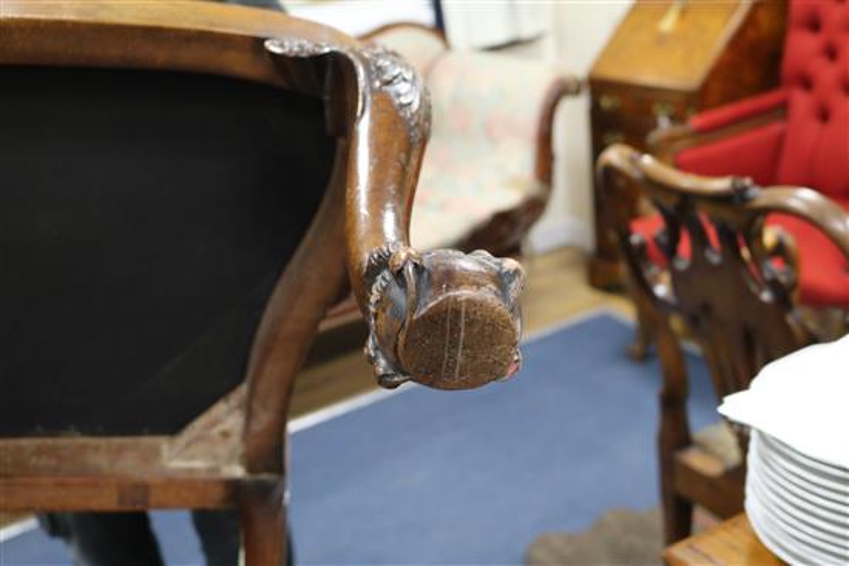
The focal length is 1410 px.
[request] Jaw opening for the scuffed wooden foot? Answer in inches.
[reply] 3.1in
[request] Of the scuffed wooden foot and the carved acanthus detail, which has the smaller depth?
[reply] The scuffed wooden foot
